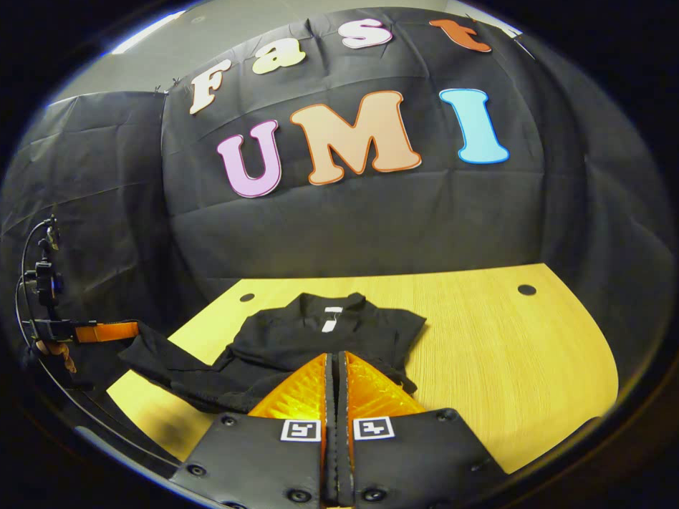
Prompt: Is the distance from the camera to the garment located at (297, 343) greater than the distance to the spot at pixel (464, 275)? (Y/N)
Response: N.

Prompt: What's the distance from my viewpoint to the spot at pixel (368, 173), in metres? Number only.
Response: 0.676

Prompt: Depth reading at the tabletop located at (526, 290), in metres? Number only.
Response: 0.468

